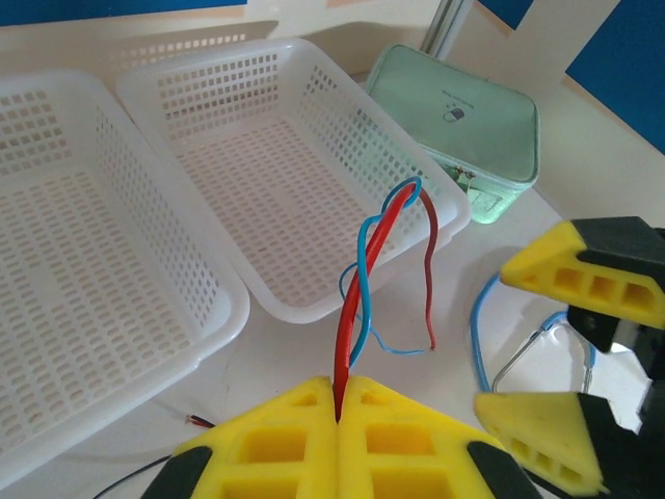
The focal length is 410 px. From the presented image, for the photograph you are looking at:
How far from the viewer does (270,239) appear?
48.3 cm

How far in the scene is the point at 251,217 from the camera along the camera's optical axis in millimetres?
493

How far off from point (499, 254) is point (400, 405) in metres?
0.531

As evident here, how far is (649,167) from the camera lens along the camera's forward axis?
58.2 cm

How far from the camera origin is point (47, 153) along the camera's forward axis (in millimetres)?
451

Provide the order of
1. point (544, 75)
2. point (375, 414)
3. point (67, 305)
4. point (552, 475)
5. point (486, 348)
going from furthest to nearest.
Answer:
point (544, 75) → point (486, 348) → point (67, 305) → point (552, 475) → point (375, 414)

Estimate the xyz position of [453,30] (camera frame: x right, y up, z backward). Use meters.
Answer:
(0.222, 0.402, -0.747)

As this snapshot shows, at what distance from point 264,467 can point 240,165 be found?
1.658 ft

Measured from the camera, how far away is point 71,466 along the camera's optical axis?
329 millimetres

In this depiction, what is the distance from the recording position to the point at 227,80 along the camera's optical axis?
51.9cm

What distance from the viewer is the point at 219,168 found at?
1.713 ft

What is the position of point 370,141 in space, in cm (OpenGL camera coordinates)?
(4.7, 13.5, -51.6)

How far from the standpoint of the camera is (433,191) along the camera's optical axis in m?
0.471

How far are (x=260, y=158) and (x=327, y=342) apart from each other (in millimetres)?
264

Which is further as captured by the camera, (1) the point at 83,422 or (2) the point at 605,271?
(1) the point at 83,422

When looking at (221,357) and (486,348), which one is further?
(486,348)

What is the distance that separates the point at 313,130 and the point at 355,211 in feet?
0.462

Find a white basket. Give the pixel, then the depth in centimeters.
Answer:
(312, 198), 53.2 centimeters

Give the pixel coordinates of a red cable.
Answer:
(379, 234)
